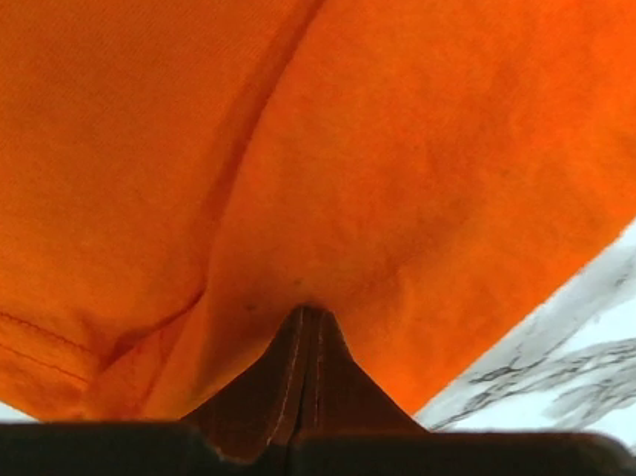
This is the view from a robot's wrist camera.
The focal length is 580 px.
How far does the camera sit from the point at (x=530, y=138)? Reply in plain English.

Estimated at 11.3 cm.

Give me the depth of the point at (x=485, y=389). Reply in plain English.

About 19.0 cm.

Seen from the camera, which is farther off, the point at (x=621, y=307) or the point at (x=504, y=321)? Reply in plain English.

The point at (x=621, y=307) is further away.

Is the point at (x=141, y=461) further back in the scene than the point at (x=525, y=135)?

no

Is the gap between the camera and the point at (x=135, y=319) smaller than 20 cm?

yes

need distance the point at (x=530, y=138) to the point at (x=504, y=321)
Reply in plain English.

approx 5.3 cm

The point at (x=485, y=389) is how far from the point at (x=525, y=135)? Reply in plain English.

Around 10.5 cm, point to point.

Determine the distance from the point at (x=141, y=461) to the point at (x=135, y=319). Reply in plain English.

The distance is about 11.3 cm.

